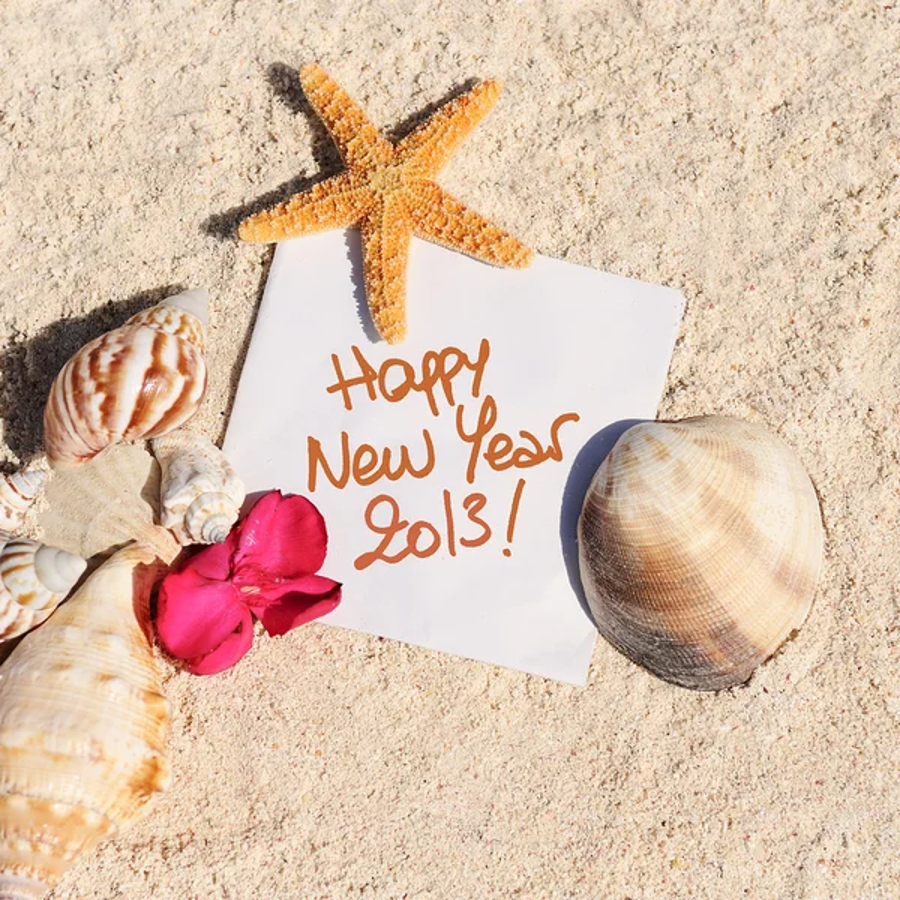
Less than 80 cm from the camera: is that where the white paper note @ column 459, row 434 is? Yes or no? Yes.
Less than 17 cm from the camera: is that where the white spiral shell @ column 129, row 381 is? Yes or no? No.
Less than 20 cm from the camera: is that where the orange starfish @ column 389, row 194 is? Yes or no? No.
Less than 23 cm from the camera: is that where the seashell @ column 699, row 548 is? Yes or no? No.
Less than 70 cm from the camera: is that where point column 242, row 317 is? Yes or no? Yes.
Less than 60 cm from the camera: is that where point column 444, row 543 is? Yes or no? Yes.
